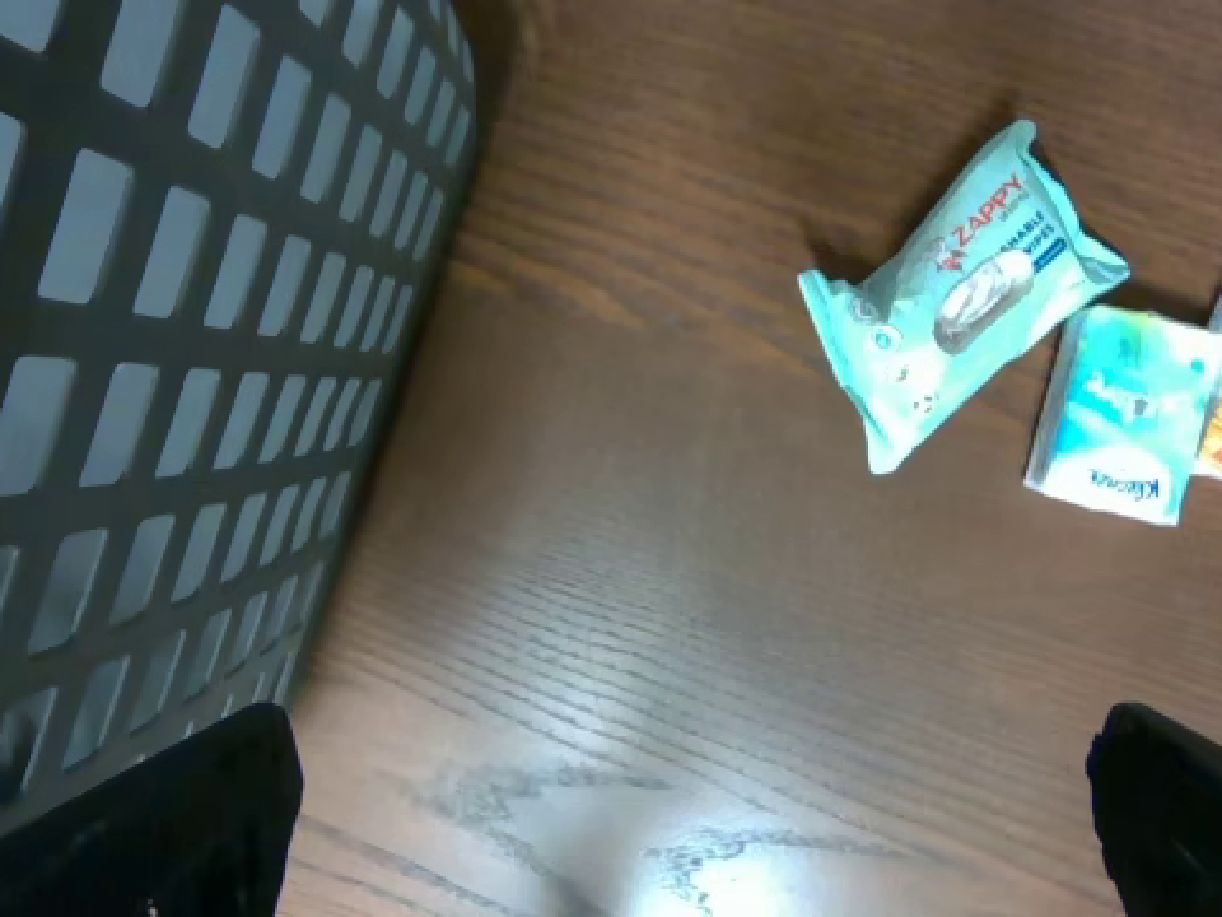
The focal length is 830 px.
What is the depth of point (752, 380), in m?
0.342
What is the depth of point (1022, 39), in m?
0.329
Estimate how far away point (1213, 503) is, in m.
0.330
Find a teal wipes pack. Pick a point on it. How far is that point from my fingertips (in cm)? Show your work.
Where the fingertips would meet: at (679, 753), depth ≈ 9.5 cm
Teal wipes pack: at (999, 268), depth ≈ 29.6 cm
Forward = object depth - fingertip depth = 29.6 - 9.5 = 20.1 cm
Right of the fingertips ≈ 11.3 cm
Down from the fingertips ≈ -10.3 cm
Total distance = √(forward² + right² + down²) = √(20.1² + 11.3² + (-10.3)²) = 25.3 cm
